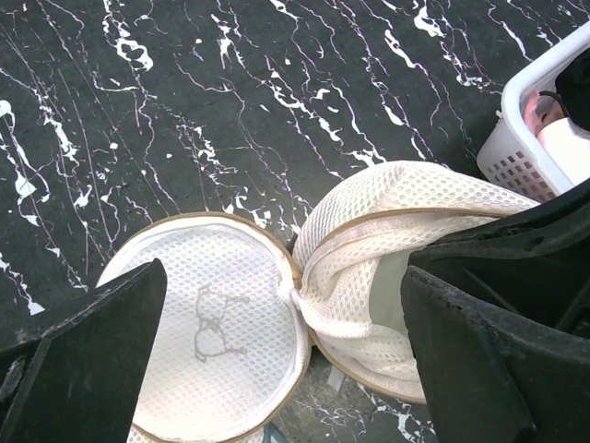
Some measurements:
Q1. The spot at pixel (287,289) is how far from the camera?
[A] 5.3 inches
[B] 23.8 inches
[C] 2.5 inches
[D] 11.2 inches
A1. D

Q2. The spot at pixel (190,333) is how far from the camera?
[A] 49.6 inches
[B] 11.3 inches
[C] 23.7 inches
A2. B

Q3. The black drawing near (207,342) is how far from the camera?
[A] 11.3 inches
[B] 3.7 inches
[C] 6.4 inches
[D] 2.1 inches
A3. A

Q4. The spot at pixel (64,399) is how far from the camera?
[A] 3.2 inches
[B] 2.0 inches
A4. A

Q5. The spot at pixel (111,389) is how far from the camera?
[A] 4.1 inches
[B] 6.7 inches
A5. A

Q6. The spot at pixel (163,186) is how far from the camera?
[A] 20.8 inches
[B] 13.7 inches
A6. B

